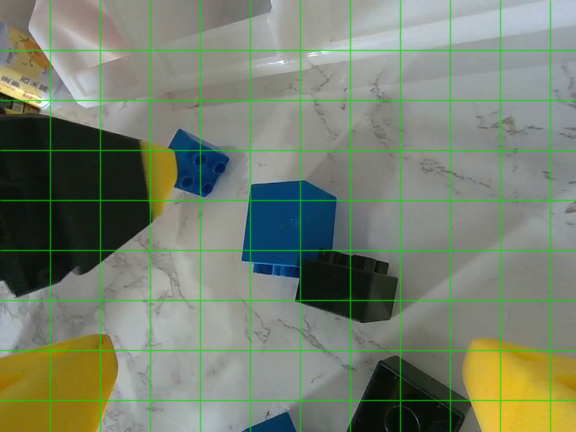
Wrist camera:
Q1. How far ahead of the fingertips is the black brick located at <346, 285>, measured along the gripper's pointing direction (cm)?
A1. Along where the gripper points, the separation between its tips and the black brick located at <346, 285> is 4.3 centimetres.

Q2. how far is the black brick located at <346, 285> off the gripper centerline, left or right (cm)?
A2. Laterally, the black brick located at <346, 285> lies away from the gripper tips by 2.1 centimetres right.

